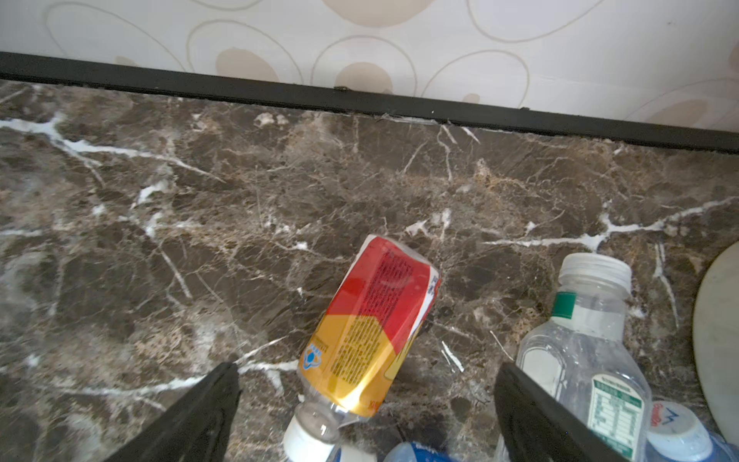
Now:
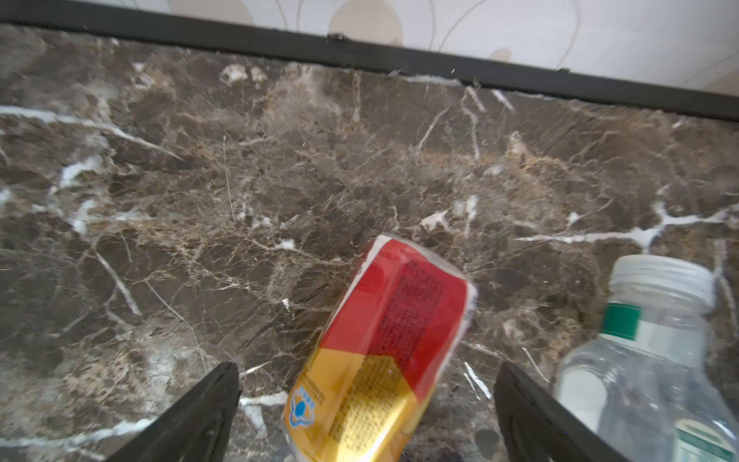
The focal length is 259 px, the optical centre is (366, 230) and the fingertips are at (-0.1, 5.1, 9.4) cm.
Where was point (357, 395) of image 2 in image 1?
[351, 343]
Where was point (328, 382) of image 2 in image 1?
[330, 336]
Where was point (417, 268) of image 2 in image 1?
[394, 256]
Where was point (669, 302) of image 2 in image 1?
[597, 289]
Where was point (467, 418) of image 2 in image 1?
[444, 387]
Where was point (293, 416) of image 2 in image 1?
[306, 363]
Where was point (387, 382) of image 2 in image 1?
[371, 335]
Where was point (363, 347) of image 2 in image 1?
[355, 311]
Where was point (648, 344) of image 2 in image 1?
[584, 323]
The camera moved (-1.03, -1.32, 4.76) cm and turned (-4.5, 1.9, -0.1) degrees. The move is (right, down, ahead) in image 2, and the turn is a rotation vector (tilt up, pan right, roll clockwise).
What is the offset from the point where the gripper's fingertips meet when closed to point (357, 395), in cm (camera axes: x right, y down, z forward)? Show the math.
Match in image 1: (351, 343)
Lens distortion: small
Corrected for the turn = (351, 343) rotated by (4.5, -1.9, 0.1) degrees = (343, 320)
Disparity in y = 320 - 395 = -75 px
Pixels from centre = 320 - 230 = 90 px
Depth = (focal length * move down - pixels from centre * move ahead) / disparity = (259 * (-1.32) - 90 * 4.76) / (-75) = (-341.88 - 428.4) / (-75) = -770.28 / (-75) = 10.3 cm
Right of the camera ≈ -0.4 cm
Down from the camera ≈ 6.1 cm
From the fingertips = (right, down, depth) - fingertips = (-0.4, 6.1, 10.3) - (-0.1, 5.1, 9.4) = (-0.3, 1.0, 0.9) cm
Would closing now pinch that exact spot? maybe
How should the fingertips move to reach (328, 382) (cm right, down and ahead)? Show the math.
Match in image 1: (330, 336)
Lens distortion: small
Corrected for the turn = (330, 336) rotated by (4.5, -1.9, 0.1) degrees = (322, 313)
Disparity in y = 313 - 382 = -69 px
Pixels from centre = 313 - 230 = 83 px
Depth = (focal length * move down - pixels from centre * move ahead) / disparity = (259 * (-1.32) - 83 * 4.76) / (-69) = (-341.88 - 395.08) / (-69) = -736.96 / (-69) = 10.7 cm
Right of the camera ≈ -1.6 cm
Down from the camera ≈ 5.9 cm
From the fingertips = (right, down, depth) - fingertips = (-1.6, 5.9, 10.7) - (-0.1, 5.1, 9.4) = (-1.5, 0.8, 1.3) cm
Would closing now pinch that exact spot? maybe
